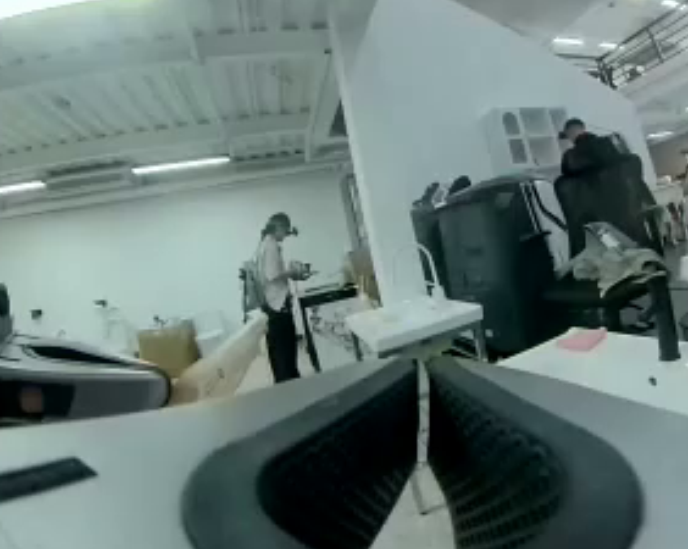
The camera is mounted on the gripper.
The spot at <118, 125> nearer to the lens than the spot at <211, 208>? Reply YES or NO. YES
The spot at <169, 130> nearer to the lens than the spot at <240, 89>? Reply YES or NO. NO
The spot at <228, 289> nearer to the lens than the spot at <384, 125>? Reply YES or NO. NO
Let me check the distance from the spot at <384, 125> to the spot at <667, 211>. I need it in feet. Somewhere around 13.3 feet.
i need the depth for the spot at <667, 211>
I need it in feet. Somewhere near 11.7 feet.
